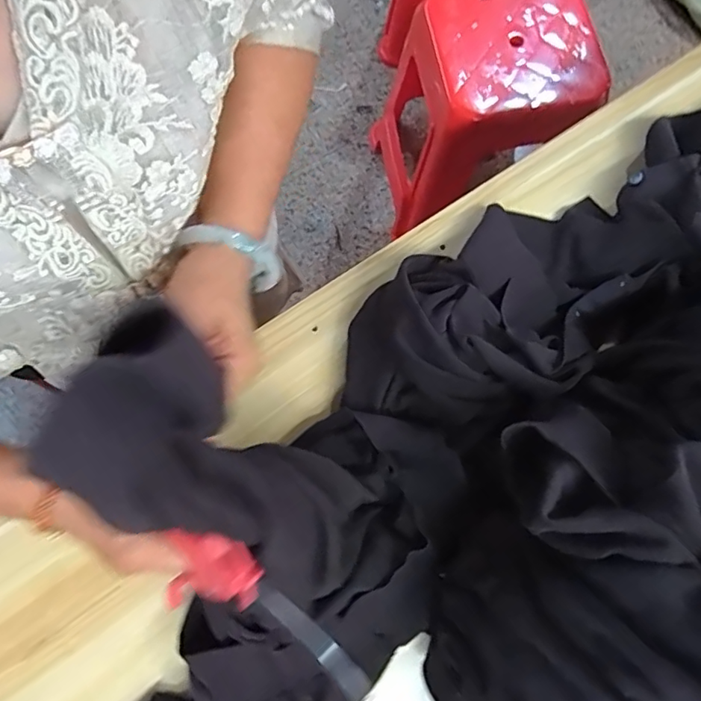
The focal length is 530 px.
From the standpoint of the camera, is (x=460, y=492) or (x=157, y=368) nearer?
(x=157, y=368)

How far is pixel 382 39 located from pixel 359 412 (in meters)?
1.331

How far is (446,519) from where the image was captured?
0.473 m

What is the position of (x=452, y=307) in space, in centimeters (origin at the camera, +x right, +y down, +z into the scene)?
(10.2, -4.4, 52.1)

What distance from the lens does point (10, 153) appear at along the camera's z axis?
22.7 cm

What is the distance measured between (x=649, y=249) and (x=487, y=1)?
68.5cm

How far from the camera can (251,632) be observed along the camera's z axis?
0.474m

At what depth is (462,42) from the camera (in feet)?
3.141

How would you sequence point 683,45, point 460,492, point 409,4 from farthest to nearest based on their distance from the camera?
1. point 683,45
2. point 409,4
3. point 460,492

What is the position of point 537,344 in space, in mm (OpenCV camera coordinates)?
(185, -7, 520)

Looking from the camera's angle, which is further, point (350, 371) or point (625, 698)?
point (350, 371)

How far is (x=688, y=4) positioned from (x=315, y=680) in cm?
192.2

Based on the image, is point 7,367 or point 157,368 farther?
point 7,367

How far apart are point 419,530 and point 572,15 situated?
3.257 ft

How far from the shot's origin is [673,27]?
5.027 feet

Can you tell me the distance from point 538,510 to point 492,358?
0.168 metres

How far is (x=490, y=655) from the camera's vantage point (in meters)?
0.385

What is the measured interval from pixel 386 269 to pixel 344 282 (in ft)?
0.170

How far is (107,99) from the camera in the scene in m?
0.242

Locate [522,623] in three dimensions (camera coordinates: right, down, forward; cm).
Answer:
(12.1, 19.1, 37.8)

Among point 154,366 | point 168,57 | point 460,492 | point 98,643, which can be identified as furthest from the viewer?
point 98,643

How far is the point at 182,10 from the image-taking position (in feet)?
0.784

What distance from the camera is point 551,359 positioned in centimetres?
52.0
